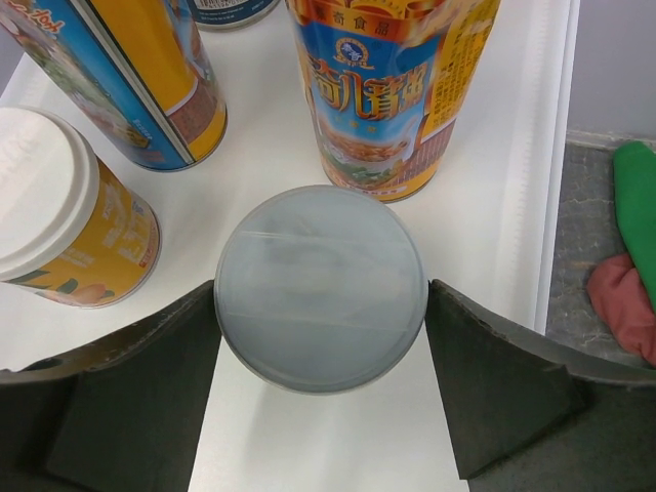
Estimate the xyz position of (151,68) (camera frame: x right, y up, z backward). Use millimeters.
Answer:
(-67, 68, -151)

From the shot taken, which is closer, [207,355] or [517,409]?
[517,409]

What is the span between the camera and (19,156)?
0.14m

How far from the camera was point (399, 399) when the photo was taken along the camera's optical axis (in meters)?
0.18

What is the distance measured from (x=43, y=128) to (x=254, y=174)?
98 mm

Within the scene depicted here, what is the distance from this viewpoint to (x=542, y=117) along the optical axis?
0.678ft

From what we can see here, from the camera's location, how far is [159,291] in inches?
7.88

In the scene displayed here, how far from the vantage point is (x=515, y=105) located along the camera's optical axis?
0.21 meters

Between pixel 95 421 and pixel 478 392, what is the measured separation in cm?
8.1

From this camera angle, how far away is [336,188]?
0.443ft

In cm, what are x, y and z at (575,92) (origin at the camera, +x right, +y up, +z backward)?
(29.3, 18.3, -46.9)

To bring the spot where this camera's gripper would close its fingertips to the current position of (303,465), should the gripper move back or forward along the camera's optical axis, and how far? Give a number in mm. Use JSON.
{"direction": "forward", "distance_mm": 23}

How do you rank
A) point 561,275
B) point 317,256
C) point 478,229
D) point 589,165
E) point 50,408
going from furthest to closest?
point 589,165 → point 561,275 → point 478,229 → point 317,256 → point 50,408

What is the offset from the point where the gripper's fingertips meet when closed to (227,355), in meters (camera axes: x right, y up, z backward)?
(-0.046, -0.034, -0.040)

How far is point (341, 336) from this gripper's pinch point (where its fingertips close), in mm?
30

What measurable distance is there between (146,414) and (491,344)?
78 millimetres

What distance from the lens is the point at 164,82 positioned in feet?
0.53

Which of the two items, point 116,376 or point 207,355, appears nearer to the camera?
point 116,376

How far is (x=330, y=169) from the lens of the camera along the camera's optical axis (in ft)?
0.65

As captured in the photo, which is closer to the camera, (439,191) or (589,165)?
(439,191)

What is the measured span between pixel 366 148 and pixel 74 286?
5.13 inches

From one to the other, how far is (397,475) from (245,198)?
150 millimetres

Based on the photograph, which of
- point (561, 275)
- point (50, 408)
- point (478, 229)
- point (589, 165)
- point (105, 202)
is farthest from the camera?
point (589, 165)

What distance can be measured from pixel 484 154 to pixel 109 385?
0.642ft

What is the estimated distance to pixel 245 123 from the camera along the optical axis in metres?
0.23

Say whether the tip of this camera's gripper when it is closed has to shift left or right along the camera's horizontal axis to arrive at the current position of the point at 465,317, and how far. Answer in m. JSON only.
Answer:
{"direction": "right", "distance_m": 0.038}

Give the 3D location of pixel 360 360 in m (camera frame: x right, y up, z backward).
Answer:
(0.010, -0.034, -0.120)
